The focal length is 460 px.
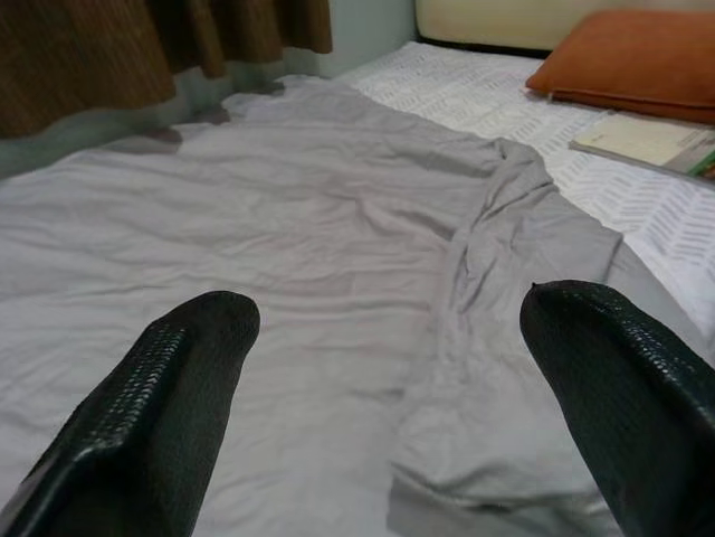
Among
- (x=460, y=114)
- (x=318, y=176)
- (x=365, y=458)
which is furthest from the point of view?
(x=460, y=114)

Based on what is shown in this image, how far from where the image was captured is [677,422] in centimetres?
6.0

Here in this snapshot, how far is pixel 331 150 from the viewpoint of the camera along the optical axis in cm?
76.6

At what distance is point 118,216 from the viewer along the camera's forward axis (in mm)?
658

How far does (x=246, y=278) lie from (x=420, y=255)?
0.20m

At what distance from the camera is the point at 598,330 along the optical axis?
7.7cm

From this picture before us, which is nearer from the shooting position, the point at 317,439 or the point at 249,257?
the point at 317,439

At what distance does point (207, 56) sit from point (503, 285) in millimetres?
707

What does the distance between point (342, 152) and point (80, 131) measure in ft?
1.59

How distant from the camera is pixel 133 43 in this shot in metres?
0.70

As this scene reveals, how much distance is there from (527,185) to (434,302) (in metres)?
0.23

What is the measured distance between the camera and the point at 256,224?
2.043ft

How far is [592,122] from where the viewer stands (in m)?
0.79

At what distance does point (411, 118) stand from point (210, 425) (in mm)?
819

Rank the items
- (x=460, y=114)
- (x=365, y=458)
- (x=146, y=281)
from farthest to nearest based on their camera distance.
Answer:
(x=460, y=114), (x=146, y=281), (x=365, y=458)

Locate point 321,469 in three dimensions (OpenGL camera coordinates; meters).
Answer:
(-0.030, -0.150, -0.337)

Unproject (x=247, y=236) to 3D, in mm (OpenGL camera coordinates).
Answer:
(-150, 41, -601)

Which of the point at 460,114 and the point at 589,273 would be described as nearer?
the point at 589,273

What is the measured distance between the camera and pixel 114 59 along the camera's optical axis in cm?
69.9

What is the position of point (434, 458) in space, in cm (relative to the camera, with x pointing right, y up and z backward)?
(4.7, -12.2, -29.1)

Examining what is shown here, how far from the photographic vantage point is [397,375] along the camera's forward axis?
1.305 feet

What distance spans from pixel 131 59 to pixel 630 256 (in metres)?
0.75

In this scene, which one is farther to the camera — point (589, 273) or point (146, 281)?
point (146, 281)
